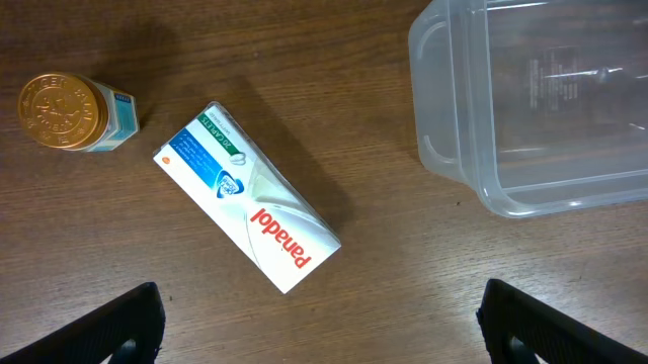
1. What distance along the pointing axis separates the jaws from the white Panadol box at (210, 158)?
about 112 millimetres
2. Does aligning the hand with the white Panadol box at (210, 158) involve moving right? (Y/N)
N
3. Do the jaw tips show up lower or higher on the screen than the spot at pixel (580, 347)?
higher
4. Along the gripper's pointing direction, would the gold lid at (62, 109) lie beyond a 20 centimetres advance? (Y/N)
N
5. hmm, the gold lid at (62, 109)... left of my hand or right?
left
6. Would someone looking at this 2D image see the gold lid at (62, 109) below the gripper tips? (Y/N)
N
